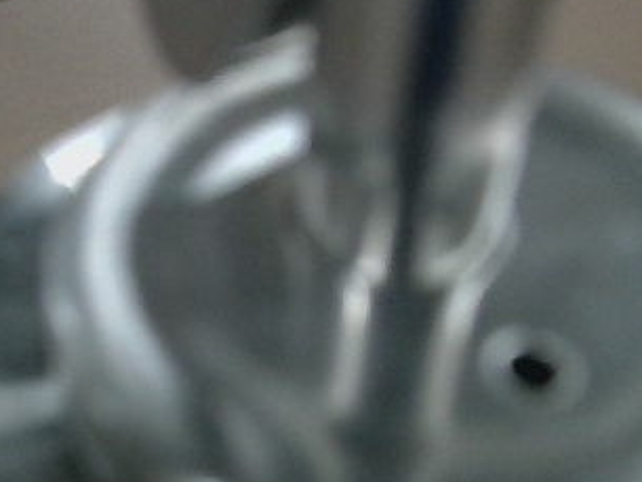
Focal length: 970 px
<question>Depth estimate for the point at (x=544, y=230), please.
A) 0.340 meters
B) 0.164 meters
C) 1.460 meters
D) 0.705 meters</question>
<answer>B)</answer>
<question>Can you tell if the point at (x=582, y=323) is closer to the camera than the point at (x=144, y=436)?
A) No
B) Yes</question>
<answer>A)</answer>
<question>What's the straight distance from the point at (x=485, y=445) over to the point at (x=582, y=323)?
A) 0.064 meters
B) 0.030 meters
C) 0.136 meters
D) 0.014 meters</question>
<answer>B)</answer>
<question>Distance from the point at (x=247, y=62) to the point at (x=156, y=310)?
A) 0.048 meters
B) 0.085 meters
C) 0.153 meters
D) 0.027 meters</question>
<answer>A)</answer>
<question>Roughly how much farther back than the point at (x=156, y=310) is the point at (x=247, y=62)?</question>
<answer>0.023 meters</answer>
